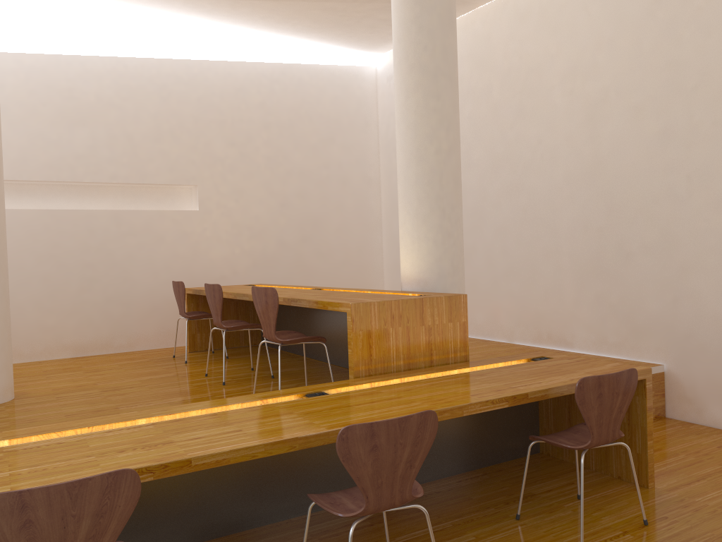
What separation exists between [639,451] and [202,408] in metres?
2.18

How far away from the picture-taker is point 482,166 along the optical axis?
5995mm

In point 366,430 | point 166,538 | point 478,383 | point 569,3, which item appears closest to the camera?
point 366,430

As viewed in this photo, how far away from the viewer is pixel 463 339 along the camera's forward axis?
3534 mm

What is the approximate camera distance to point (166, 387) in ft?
14.1

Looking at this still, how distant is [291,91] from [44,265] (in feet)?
10.3

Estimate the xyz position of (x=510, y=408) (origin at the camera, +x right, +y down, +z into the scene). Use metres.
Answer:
(0.87, 0.80, 3.64)

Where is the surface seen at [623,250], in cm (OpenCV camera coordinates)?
(197, -15, 469)

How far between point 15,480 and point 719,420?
410 cm

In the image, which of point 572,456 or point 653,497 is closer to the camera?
point 653,497

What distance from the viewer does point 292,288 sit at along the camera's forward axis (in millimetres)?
5275

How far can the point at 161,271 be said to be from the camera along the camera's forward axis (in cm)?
625

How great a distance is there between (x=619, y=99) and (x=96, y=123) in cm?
463

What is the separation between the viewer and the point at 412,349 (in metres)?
3.36

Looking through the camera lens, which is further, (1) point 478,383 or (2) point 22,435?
(1) point 478,383

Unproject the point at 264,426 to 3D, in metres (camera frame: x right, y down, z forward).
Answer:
(-0.35, 0.57, 2.30)

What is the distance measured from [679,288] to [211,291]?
10.7 ft

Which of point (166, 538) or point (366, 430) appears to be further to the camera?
point (166, 538)

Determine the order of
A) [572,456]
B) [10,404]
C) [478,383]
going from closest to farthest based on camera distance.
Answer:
1. [478,383]
2. [572,456]
3. [10,404]

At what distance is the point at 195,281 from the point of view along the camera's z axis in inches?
253

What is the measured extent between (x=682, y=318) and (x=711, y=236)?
0.60 meters

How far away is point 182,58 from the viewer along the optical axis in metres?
6.48

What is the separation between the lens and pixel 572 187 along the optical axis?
16.7 ft
